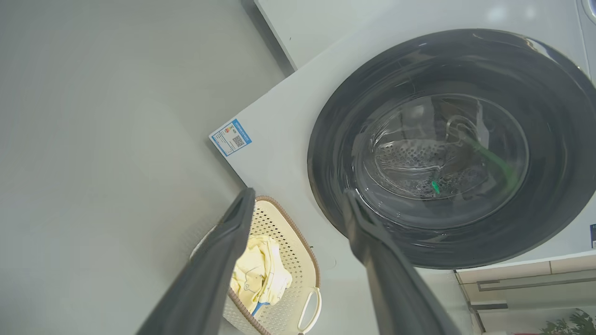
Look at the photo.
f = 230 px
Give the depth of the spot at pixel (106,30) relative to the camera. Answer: Approximately 20.1 inches.
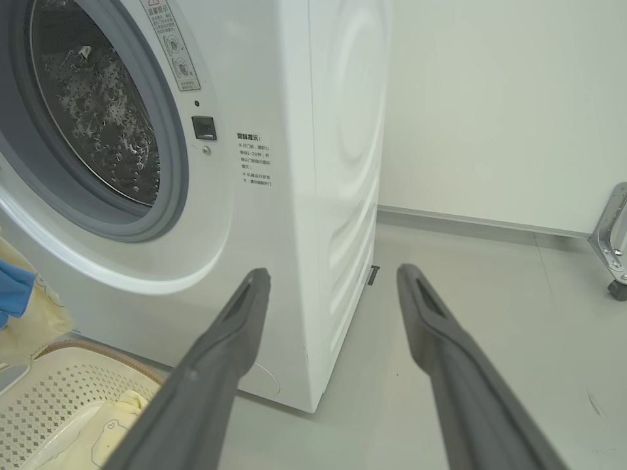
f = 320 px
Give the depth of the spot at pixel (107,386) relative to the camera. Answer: Approximately 21.2 inches.
